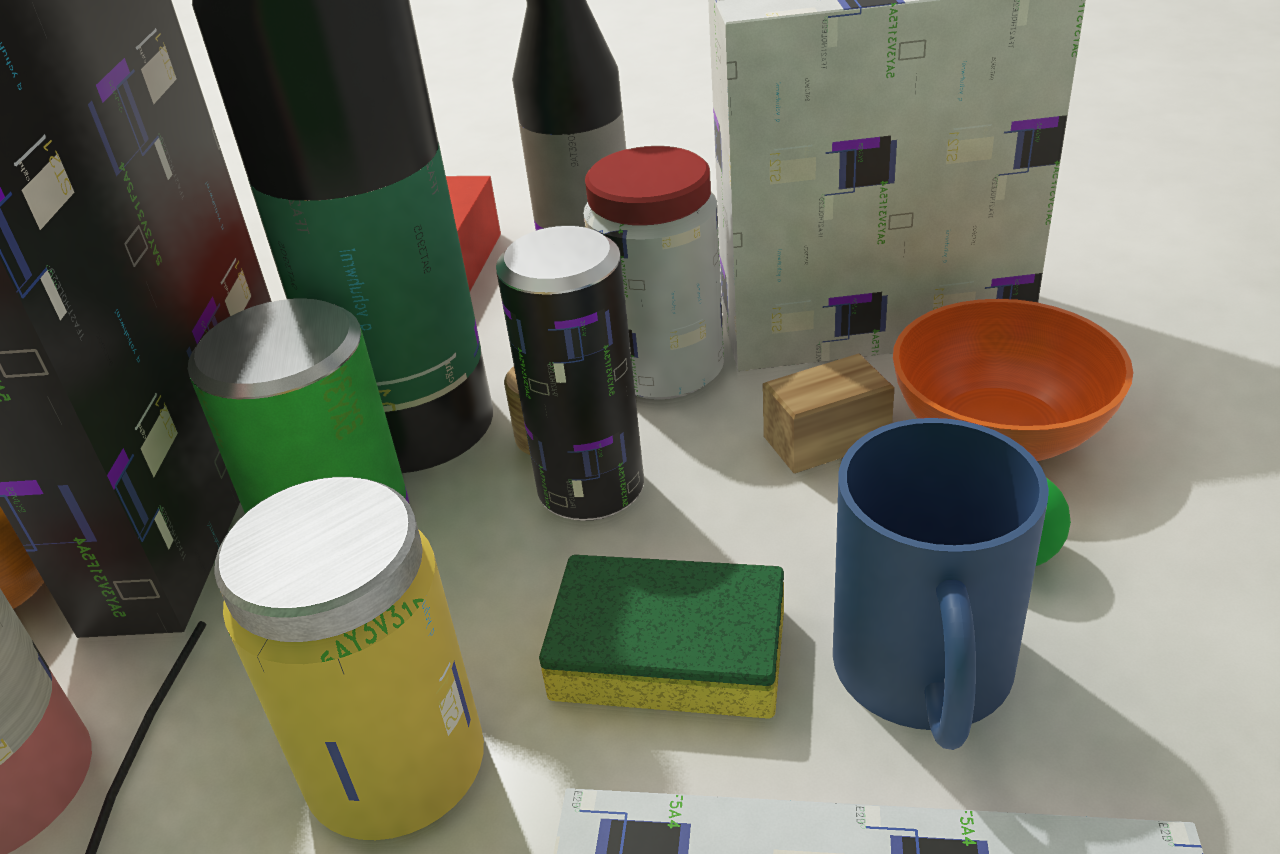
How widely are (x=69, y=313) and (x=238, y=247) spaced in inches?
6.71

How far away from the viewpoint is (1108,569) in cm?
48.4

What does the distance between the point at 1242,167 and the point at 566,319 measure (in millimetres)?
551

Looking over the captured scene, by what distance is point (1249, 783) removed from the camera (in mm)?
398

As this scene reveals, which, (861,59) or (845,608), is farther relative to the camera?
(861,59)

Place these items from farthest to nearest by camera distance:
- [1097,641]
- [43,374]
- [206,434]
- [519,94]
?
[519,94], [206,434], [1097,641], [43,374]

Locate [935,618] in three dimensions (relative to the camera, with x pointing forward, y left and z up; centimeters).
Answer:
(39.0, -10.3, -6.7)

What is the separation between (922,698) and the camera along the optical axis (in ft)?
1.368

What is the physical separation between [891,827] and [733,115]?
32.6cm

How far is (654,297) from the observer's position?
0.563m

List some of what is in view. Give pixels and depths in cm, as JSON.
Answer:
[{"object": "can", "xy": [293, 399], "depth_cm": 46.0}]

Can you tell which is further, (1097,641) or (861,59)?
(861,59)

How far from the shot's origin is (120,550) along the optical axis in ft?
1.538

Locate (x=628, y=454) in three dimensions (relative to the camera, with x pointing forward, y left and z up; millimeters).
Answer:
(521, 5, -13)

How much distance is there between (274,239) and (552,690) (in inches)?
9.45

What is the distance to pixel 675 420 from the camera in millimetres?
593

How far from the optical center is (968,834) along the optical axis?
1.219 feet

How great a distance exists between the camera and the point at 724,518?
53.0 cm
